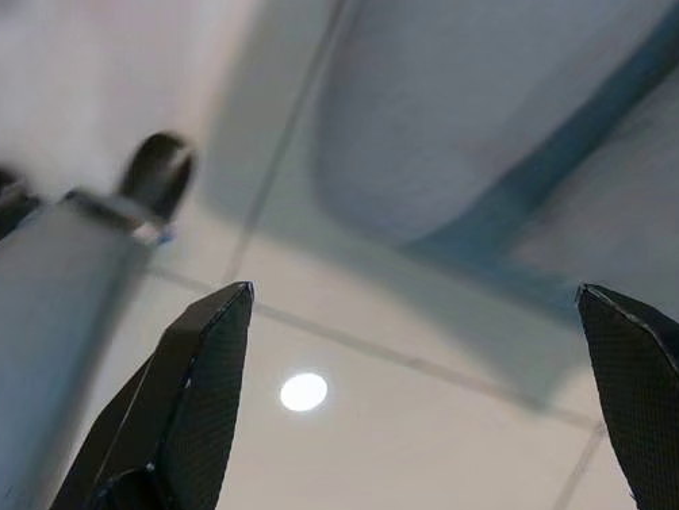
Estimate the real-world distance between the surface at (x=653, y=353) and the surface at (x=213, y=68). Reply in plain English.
Somewhere around 58.3 cm.
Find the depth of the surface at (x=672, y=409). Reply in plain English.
Around 7.7 cm.
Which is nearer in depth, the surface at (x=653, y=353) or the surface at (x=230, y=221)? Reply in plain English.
Closer: the surface at (x=653, y=353)
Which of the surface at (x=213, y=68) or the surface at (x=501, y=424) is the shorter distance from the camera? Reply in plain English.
The closer one is the surface at (x=213, y=68).
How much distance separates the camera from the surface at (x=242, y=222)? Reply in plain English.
Roughly 63.7 cm.
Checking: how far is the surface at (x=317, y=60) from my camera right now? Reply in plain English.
Roughly 59.7 cm.
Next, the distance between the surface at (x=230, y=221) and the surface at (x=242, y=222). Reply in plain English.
About 1.4 cm apart.
